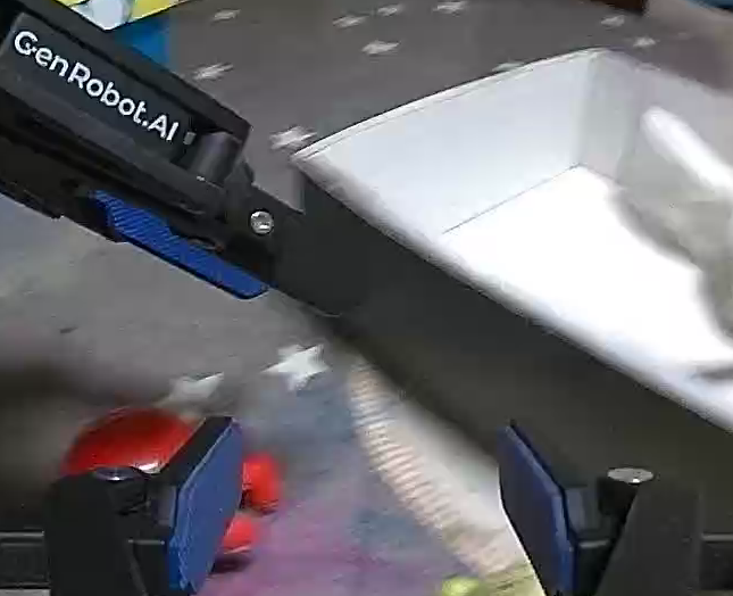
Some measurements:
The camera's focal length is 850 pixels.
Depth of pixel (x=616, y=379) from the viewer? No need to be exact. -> About 21 centimeters.
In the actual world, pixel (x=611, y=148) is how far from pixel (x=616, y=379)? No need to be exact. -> Somewhere around 22 centimeters.
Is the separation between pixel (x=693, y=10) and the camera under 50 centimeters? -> Nope
